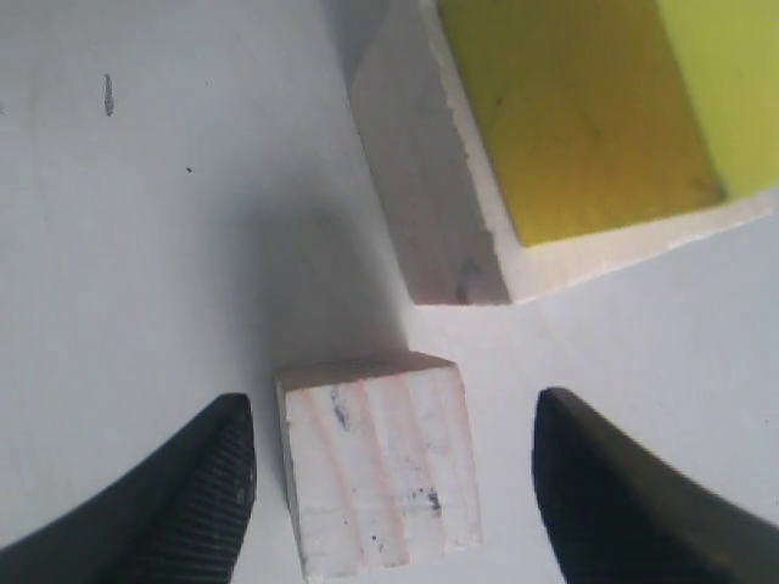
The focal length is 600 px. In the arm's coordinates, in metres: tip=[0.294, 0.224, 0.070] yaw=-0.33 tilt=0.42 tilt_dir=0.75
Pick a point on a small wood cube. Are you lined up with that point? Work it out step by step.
Small wood cube: at (382, 492)
Where the gripper would land: (366, 404)
Error right in the image ≈ 0.004 m
Error up in the image ≈ -0.022 m
Image right, in the arm's axes = (cos(yaw), sin(yaw)) = (cos(-0.33), sin(-0.33)) = (0.946, -0.324)
Image up, in the arm's axes = (-sin(yaw), cos(yaw)) = (0.324, 0.946)
Move = error right * image right + error up * image up = 0.004 * (0.946, -0.324) + (-0.022) * (0.324, 0.946) = (-0.003, -0.022) m
Goal = tip + move = (0.294, 0.224) + (-0.003, -0.022) = (0.291, 0.202) m
Length of the move = sqrt((-0.003)^2 + (-0.022)^2) = 0.022 m
Lined up (within 0.02 m)? 0.022 >= 0.02, so no
